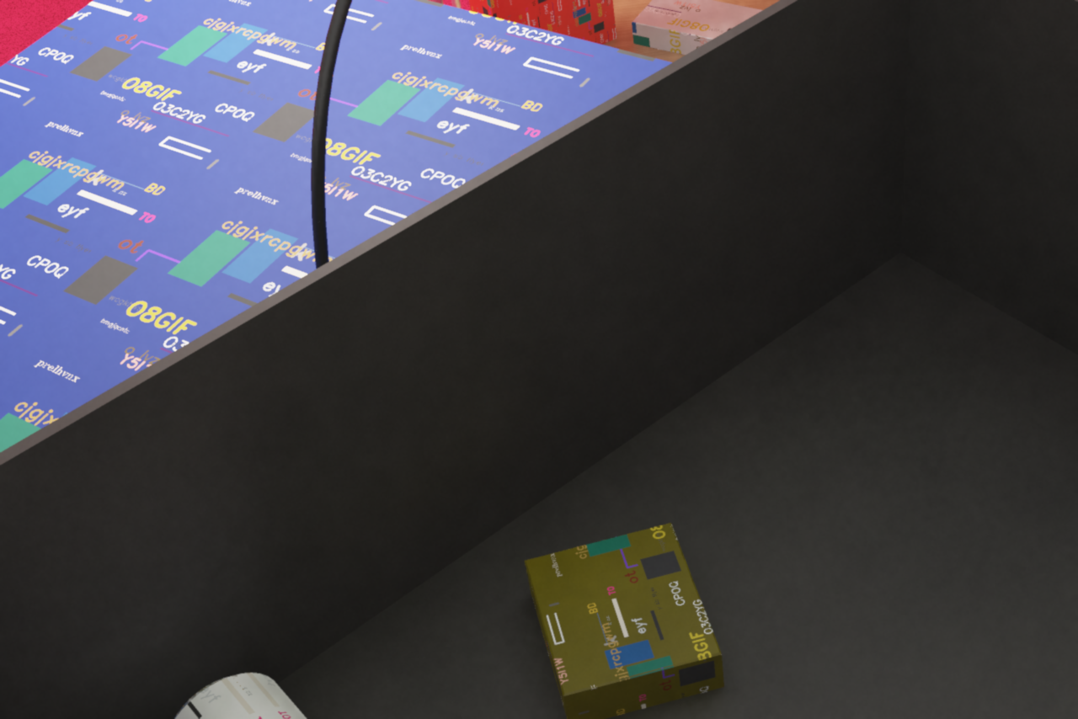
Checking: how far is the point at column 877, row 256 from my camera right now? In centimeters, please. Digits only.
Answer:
97.5
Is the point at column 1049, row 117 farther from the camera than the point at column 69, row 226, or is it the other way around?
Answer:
point at column 69, row 226
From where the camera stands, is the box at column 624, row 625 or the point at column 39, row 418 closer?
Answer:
box at column 624, row 625
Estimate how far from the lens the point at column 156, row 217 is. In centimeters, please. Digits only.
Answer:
111.5
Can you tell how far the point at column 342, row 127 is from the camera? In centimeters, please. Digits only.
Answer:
116.6
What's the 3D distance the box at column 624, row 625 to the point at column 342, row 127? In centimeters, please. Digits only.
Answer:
52.0
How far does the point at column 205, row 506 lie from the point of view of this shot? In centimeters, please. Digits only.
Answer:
72.1
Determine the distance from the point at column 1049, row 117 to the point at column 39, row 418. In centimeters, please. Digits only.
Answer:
60.6
